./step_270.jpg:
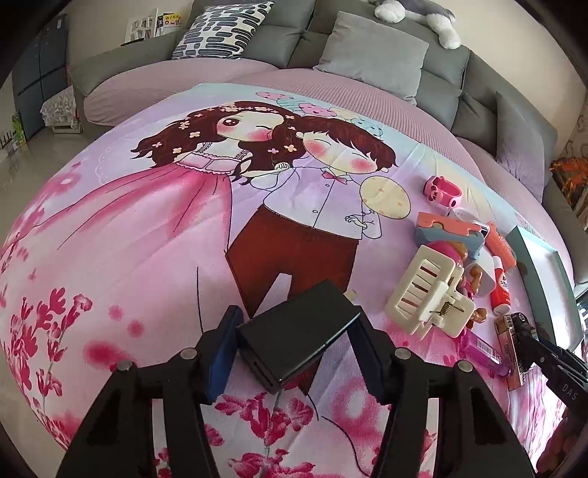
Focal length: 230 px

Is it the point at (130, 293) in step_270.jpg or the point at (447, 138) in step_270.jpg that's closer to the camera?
point at (130, 293) in step_270.jpg

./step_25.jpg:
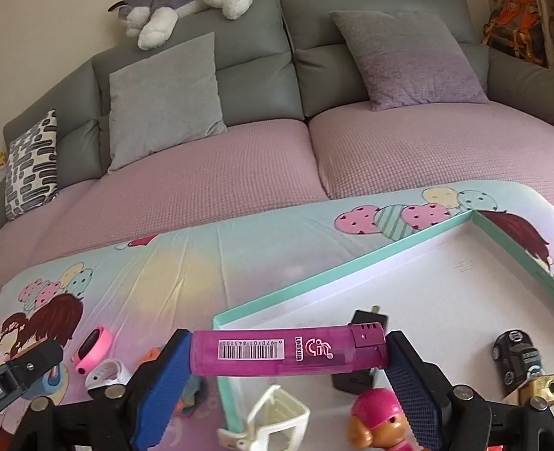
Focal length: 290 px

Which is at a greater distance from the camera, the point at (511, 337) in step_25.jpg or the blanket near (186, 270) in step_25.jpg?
blanket near (186, 270) in step_25.jpg

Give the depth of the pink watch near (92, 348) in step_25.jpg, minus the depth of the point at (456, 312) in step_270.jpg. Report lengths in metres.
0.139

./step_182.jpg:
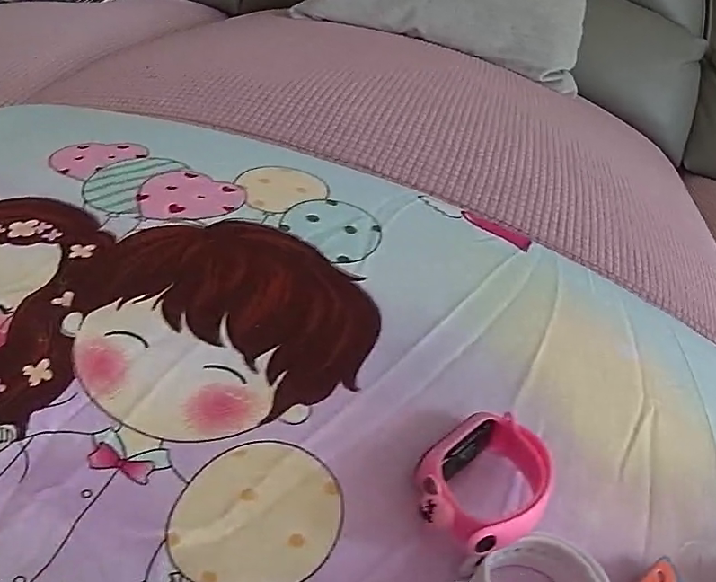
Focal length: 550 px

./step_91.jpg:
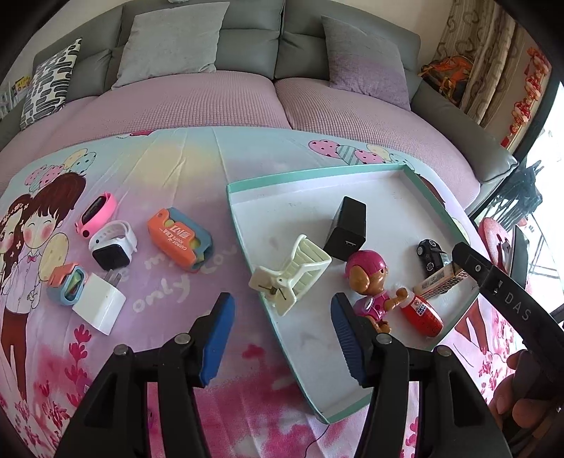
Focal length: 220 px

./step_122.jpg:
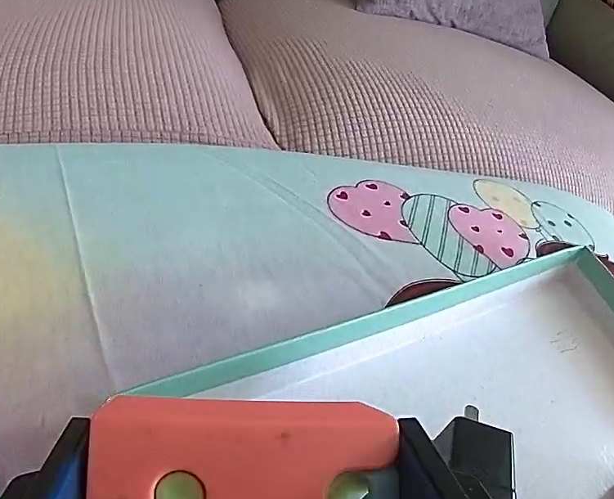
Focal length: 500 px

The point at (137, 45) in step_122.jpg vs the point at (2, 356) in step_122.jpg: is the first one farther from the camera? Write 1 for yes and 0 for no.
1

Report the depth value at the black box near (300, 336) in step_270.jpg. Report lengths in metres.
0.089

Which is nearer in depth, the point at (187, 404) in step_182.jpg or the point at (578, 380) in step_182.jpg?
point at (187, 404) in step_182.jpg

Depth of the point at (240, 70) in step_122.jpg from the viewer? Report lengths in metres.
0.508

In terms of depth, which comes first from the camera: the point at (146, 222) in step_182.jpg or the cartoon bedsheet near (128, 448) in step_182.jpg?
cartoon bedsheet near (128, 448) in step_182.jpg

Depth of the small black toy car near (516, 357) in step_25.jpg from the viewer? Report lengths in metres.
0.137

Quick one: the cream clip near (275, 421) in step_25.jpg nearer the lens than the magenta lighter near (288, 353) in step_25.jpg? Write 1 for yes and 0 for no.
0

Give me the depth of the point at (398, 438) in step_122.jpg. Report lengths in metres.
0.105

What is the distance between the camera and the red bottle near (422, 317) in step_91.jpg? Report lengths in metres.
0.171

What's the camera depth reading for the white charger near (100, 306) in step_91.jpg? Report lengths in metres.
0.127

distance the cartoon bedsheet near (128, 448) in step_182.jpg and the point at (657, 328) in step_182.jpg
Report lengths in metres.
0.335

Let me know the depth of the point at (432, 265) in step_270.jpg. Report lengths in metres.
0.117

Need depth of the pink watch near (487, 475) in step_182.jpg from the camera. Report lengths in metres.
0.220

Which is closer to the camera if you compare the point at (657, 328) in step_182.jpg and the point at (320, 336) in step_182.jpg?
point at (320, 336) in step_182.jpg

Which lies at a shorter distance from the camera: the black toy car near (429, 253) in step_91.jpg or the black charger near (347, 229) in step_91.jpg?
black charger

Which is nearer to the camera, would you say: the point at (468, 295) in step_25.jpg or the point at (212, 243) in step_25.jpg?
point at (468, 295) in step_25.jpg

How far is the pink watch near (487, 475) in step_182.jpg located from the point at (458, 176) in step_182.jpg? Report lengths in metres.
0.273

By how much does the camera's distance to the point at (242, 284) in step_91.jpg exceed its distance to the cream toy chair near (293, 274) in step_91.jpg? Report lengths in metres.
0.045

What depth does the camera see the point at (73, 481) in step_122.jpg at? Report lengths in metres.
0.083

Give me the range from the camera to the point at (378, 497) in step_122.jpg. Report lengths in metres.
0.100

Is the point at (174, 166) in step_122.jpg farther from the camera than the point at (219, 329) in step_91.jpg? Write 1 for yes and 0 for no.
1

